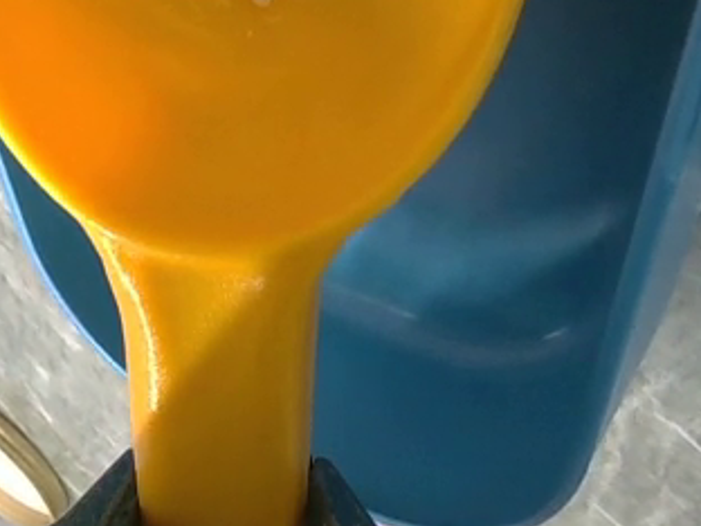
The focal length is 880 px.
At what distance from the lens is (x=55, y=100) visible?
9.7 centimetres

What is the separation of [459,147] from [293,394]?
53 millimetres

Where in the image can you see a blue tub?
(612, 273)

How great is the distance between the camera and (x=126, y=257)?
0.103 m

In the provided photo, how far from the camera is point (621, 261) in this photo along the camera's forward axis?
0.462 feet

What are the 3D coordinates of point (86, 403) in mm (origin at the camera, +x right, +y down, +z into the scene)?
(-91, 48, 294)

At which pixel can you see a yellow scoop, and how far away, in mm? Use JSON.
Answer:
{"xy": [230, 70], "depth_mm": 105}

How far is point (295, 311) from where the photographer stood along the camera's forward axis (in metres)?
0.108

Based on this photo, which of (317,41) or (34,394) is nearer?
(317,41)

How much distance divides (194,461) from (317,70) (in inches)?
2.03

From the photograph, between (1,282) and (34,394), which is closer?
(1,282)

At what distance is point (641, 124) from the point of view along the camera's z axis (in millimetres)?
127

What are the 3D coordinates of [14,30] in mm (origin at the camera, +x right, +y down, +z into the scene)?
(-36, -25, 94)

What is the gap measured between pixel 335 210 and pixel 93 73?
31mm

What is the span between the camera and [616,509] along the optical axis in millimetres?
182

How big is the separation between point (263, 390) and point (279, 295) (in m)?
0.013

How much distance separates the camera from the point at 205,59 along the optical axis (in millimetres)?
105

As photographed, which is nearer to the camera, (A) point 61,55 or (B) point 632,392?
(A) point 61,55

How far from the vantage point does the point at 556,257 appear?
147 mm
